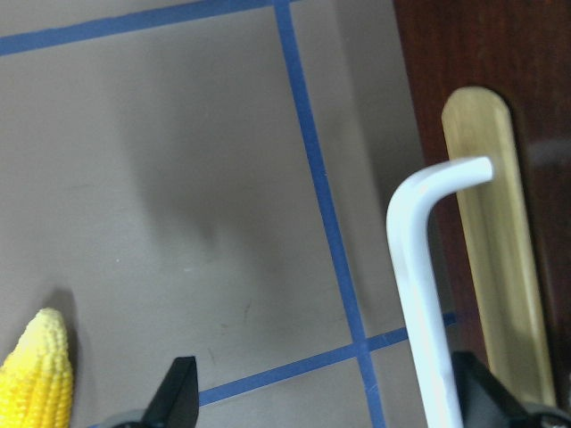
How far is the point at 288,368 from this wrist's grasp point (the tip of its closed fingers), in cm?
13.5

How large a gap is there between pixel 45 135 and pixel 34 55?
0.149ft

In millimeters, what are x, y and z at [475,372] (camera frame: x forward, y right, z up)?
(128, 58, -49)

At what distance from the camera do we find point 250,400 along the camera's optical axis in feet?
0.929

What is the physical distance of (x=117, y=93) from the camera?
0.246 meters

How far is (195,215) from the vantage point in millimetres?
262

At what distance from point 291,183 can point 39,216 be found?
0.153m

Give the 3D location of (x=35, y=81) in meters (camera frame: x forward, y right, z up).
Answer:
(0.237, -0.145, 0.077)

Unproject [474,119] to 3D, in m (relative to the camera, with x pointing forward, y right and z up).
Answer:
(0.134, 0.060, 0.031)

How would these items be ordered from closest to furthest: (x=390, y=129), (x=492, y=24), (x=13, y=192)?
(x=492, y=24)
(x=13, y=192)
(x=390, y=129)

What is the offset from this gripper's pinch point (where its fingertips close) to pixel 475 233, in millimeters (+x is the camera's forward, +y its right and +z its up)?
(-14, 54, 51)

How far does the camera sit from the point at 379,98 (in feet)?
0.906

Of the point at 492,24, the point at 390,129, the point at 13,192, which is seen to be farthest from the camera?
the point at 390,129

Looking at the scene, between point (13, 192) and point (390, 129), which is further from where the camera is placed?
point (390, 129)

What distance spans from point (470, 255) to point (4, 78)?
0.260 meters

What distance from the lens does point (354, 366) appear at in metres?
0.295

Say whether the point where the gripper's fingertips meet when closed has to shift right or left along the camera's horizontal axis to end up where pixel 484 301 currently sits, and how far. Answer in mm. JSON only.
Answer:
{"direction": "right", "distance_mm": 60}

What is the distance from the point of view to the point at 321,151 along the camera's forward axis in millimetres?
273

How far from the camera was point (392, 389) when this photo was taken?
0.302m

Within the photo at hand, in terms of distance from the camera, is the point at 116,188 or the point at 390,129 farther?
the point at 390,129

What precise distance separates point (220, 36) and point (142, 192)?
0.107 m

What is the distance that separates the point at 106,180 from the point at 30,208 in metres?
0.046

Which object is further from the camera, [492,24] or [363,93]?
[363,93]

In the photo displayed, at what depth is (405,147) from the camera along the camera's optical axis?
28.3cm

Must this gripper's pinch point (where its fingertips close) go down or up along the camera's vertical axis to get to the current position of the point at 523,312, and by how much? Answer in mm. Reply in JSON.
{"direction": "up", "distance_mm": 26}

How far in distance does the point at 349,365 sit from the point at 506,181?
0.669 ft

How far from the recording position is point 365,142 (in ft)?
0.911
